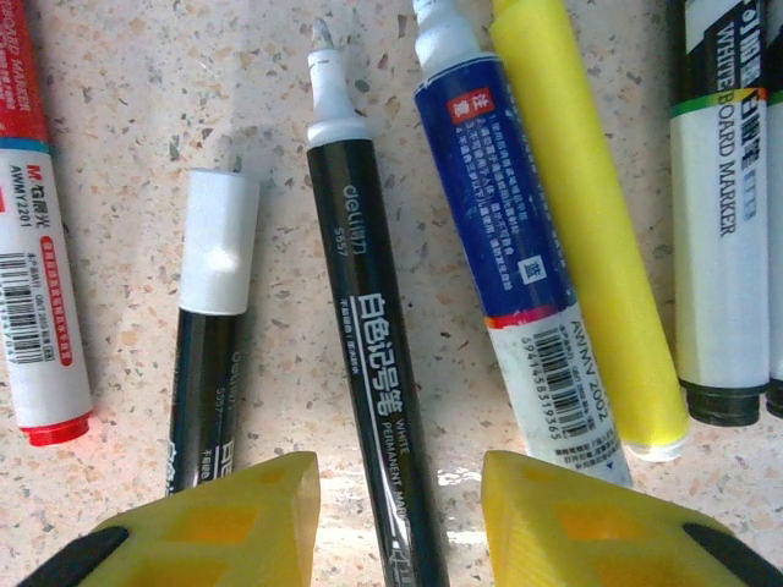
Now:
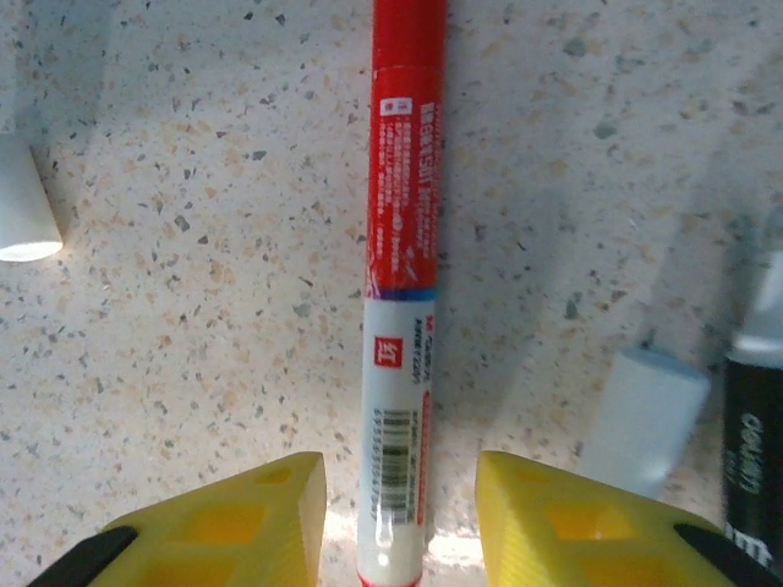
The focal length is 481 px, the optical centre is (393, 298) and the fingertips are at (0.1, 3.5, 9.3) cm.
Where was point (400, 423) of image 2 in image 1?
[17, 265]
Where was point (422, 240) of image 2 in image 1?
[3, 92]
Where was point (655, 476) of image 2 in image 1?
[218, 264]
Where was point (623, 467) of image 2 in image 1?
[195, 264]
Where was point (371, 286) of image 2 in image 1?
out of view
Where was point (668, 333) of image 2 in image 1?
[251, 158]
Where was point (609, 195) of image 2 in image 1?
[182, 44]
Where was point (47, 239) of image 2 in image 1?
out of view
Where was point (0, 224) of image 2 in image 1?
out of view
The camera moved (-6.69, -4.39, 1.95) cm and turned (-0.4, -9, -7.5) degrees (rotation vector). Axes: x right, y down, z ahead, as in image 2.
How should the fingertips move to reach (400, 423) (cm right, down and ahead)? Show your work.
Match in image 1: (17, 265)
Lens distortion: small
With the camera's turn undone = (17, 265) rotated by (0.4, 9, 7.5) degrees = (133, 226)
Shift in x = 133 - 400 = -267 px
Pixels from centre = 133 - 393 = -260 px
Depth = (focal length * move right - pixels from centre * move ahead) / shift = (481 * (-6.69) - (-260) * 1.95) / (-267) = (-3217.89 - (-507)) / (-267) = -2710.89 / (-267) = 10.2 cm
Right of the camera = (x - centre x) * depth / focal length = (400 - 393) * 10.2 / 481 = 0.1 cm
Down from the camera = (y - centre y) * depth / focal length = (423 - 298) * 10.2 / 481 = 2.7 cm
From the fingertips = (right, down, depth) - fingertips = (0.1, 2.7, 10.2) - (0.1, 3.5, 9.3) = (0.0, -0.8, 0.9) cm
Is that point where the fingertips would close? maybe
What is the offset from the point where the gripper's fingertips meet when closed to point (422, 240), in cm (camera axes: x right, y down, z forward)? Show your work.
Match in image 1: (3, 92)
Lens distortion: small
With the camera's turn undone = (3, 92) rotated by (0.4, 9, 7.5) degrees = (140, 69)
Shift in x = 140 - 422 = -282 px
Pixels from centre = 140 - 393 = -253 px
Depth = (focal length * move right - pixels from centre * move ahead) / shift = (481 * (-6.69) - (-253) * 1.95) / (-282) = (-3217.89 - (-493.35)) / (-282) = -2724.54 / (-282) = 9.7 cm
Right of the camera = (x - centre x) * depth / focal length = (422 - 393) * 9.7 / 481 = 0.6 cm
Down from the camera = (y - centre y) * depth / focal length = (240 - 298) * 9.7 / 481 = -1.2 cm
From the fingertips = (right, down, depth) - fingertips = (0.6, -1.2, 9.7) - (0.1, 3.5, 9.3) = (0.5, -4.7, 0.4) cm
Is that point where the fingertips would close? no
